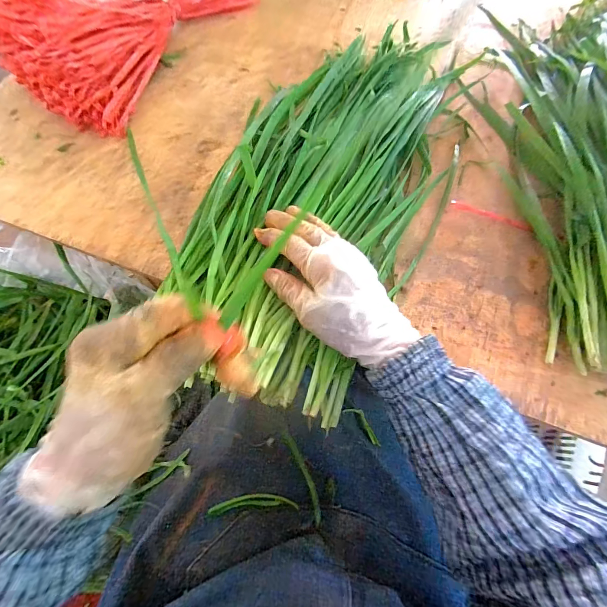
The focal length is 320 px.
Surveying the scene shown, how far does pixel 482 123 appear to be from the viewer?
380 millimetres

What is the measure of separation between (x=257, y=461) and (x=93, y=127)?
429mm

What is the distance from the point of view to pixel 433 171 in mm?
351

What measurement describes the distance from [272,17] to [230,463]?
0.578 m

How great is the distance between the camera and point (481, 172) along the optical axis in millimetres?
354

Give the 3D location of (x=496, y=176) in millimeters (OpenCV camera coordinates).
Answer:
(208, -137, 350)

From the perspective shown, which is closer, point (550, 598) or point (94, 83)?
point (550, 598)

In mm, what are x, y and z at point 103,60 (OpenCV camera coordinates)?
(-231, -281, 375)

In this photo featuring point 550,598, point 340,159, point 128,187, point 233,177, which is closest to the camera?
point 550,598

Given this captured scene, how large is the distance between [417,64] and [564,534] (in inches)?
17.89

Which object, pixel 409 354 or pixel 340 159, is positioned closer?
pixel 409 354

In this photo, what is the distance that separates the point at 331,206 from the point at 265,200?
0.063 m

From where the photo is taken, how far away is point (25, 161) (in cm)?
37.8

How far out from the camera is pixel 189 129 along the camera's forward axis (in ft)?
1.303

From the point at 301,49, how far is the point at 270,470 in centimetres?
51.8

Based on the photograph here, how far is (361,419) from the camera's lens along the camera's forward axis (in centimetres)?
35.1

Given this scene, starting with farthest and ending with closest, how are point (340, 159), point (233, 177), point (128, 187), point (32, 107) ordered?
point (32, 107)
point (128, 187)
point (340, 159)
point (233, 177)

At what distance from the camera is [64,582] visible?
16.4 cm

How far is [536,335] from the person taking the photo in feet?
0.968

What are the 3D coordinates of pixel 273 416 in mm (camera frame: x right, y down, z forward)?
(-32, 120, 348)

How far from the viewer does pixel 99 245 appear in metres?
0.343

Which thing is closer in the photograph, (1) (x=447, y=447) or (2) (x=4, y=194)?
(1) (x=447, y=447)

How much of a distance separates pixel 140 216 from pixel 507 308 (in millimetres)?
384
